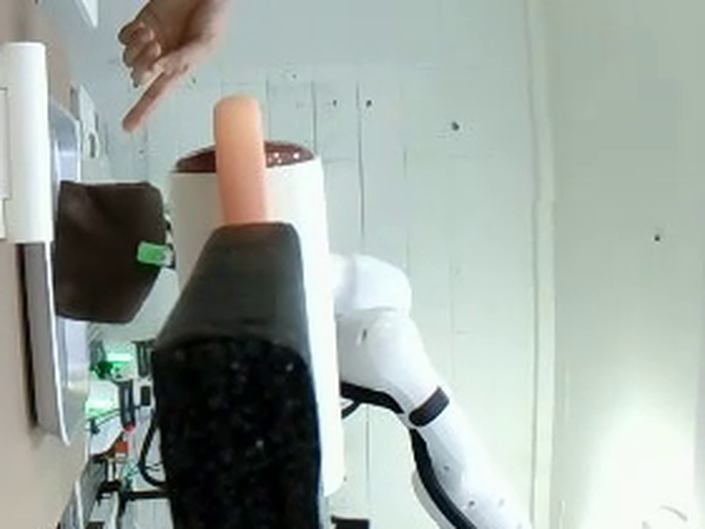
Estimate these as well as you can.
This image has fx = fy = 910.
What's the distance to the brush at (247, 407) from the camera position? In meters, please. Round it.
=> 0.1 metres
How far is the point at (603, 322) from me, looking through this camera?
(A) 3.8 metres
(B) 6.5 metres
(C) 2.2 metres
=> A
Let me know the depth of the point at (11, 392).
(A) 3.3 metres
(B) 0.8 metres
(C) 6.9 metres
(D) 1.6 metres
=> B
is the camera less than 8 metres away from the point at (470, 194)
(A) No
(B) Yes
=> B
Checking: how far is the point at (550, 480) from my camera right now?
(A) 4.3 metres
(B) 2.0 metres
=> A
